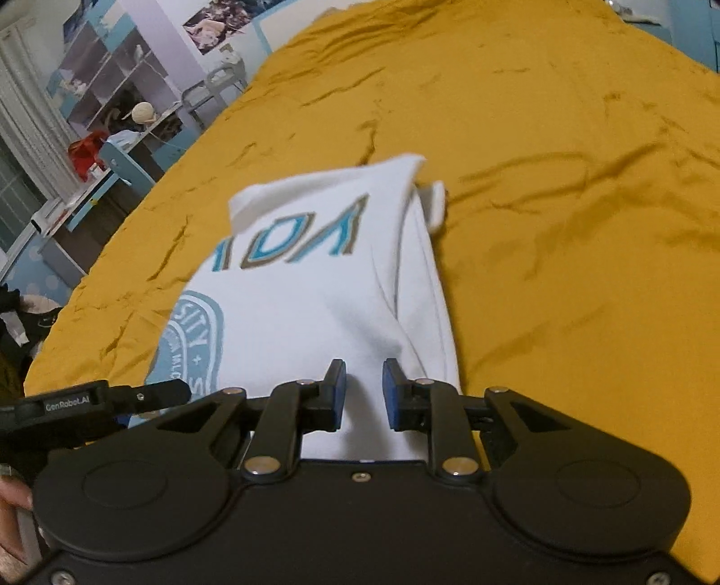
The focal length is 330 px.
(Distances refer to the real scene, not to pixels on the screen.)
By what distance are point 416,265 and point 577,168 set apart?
16.5 cm

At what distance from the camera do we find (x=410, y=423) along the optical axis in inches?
3.69

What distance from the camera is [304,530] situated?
0.042 m

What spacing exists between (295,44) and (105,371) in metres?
1.404

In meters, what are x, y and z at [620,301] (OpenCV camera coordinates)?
(0.134, 0.006, 0.134)

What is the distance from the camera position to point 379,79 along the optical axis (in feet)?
2.100

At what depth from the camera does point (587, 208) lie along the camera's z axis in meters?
0.180

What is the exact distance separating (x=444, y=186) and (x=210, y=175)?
58.1cm

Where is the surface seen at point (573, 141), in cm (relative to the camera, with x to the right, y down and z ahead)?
(19.2, -13.3, 23.3)

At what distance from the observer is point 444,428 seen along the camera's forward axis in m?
0.072

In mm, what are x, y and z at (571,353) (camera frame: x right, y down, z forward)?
(100, 30, 134)

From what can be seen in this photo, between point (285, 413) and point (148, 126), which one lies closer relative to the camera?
point (285, 413)

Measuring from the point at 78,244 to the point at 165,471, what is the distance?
7.634 ft

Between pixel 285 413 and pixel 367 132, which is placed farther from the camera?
pixel 367 132

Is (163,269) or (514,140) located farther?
(163,269)

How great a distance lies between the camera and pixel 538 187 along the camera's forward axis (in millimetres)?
217

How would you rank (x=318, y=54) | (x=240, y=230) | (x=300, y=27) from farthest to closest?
(x=300, y=27) > (x=318, y=54) > (x=240, y=230)

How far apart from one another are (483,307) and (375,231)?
8.6 centimetres

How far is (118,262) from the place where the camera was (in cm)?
55.5

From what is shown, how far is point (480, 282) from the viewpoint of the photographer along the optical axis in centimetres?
18.6

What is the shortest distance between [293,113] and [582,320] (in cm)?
83.3

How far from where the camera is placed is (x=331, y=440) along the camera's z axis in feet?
0.440

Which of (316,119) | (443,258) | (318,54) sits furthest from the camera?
(318,54)
